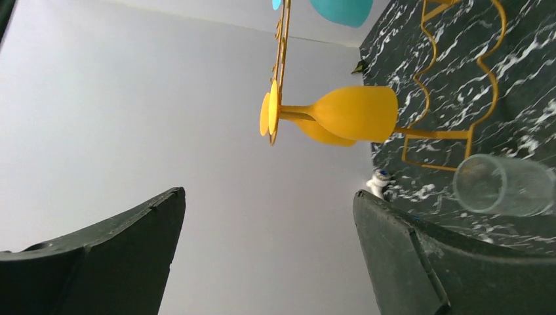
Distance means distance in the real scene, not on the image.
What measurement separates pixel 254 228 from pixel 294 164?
19.5 centimetres

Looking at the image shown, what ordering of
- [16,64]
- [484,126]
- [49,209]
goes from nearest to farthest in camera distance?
1. [484,126]
2. [49,209]
3. [16,64]

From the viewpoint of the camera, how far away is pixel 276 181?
0.71 meters

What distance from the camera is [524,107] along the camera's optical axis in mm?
391

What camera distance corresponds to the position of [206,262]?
2.008ft

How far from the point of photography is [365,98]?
0.38 metres

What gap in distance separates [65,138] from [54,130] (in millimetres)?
32

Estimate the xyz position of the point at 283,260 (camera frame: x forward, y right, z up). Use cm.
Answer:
(64.3, 2.4, -22.8)

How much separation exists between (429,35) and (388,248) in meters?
0.61

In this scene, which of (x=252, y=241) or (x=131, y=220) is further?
(x=252, y=241)

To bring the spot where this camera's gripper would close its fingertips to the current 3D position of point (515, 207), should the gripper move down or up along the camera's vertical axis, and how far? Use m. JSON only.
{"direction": "down", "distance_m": 0.034}

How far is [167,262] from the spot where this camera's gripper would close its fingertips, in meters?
0.06

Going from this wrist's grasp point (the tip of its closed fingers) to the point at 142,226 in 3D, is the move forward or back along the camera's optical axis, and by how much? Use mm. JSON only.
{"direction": "back", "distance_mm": 48}

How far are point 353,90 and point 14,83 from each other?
76.2 cm

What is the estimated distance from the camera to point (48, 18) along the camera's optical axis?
0.73 metres

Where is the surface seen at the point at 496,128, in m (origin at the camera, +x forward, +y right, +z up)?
(0.428, 0.342, 0.048)

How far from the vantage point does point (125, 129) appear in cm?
67.5

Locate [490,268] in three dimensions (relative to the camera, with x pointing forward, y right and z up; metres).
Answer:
(0.057, 0.044, -0.022)

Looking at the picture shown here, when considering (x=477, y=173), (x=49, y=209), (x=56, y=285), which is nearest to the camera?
(x=56, y=285)

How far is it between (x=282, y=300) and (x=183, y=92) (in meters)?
0.56

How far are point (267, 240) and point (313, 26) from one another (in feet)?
2.09

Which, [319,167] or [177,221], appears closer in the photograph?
[177,221]

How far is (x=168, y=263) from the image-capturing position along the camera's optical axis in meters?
0.13

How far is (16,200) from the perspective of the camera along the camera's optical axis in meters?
0.58

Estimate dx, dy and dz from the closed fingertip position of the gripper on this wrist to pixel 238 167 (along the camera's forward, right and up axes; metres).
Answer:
(0.553, -0.081, -0.001)

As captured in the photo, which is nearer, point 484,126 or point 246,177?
point 484,126

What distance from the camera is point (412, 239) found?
0.289ft
